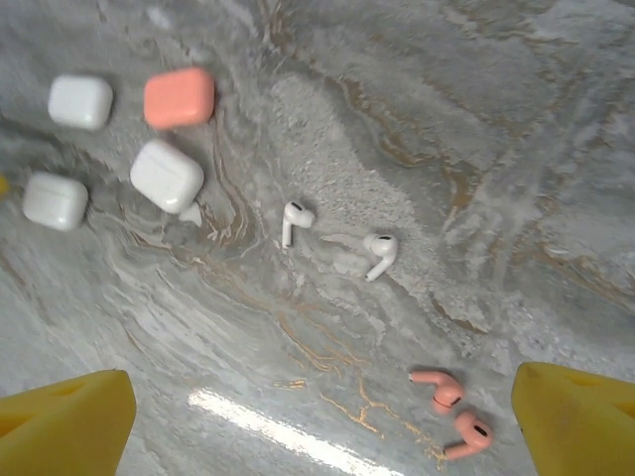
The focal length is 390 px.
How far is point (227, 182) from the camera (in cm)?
29.7
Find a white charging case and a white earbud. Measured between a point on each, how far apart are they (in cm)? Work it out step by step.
White charging case: at (164, 174), depth ~ 28.9 cm
White earbud: at (301, 217), depth ~ 26.3 cm
Gap in the image plane ~ 10.9 cm
Depth gap = 28.9 - 26.3 = 2.6 cm
Distance = sqrt(gap in the image plane**2 + depth gap**2) = sqrt(10.9**2 + 2.6**2) = 11.2 cm
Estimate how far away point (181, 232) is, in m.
0.30
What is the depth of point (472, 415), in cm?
22.6
